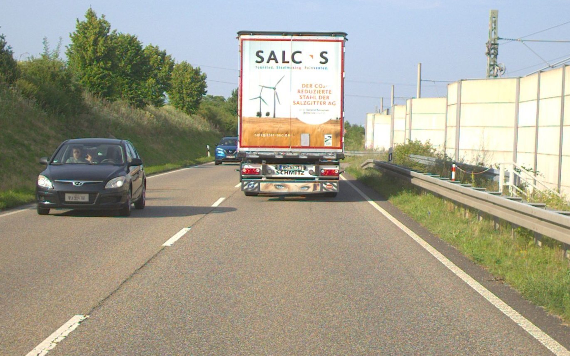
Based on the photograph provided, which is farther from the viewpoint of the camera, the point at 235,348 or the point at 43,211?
the point at 43,211

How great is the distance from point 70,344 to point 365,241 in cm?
1084

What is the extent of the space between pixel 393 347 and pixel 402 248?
9.24m

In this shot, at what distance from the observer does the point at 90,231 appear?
2194 cm

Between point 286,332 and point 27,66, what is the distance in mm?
56677

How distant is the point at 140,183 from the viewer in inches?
1091

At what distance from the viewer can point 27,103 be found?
60.3 metres

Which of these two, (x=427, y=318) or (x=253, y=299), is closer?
(x=427, y=318)

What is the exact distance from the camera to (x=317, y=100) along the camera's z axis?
33126mm

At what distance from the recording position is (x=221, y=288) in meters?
14.2

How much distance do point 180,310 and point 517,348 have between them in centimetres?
337

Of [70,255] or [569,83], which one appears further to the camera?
[569,83]

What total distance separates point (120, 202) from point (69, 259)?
10.8 metres

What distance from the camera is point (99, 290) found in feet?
45.2

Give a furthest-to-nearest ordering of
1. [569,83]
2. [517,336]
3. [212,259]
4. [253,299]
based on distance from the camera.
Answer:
[569,83] > [212,259] > [253,299] > [517,336]

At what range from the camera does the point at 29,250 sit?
59.4 ft

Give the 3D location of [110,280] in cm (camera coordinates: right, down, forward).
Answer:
(-180, 104, 1472)

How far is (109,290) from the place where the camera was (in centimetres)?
1383

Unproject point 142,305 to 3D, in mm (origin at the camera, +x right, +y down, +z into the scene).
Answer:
(-1252, 1111, 12578)

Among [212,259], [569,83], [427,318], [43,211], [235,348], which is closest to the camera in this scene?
[235,348]

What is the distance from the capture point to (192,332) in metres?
11.0

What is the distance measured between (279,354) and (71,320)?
2272 mm

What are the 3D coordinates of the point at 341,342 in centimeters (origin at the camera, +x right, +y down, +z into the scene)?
(42, 121, 1060)
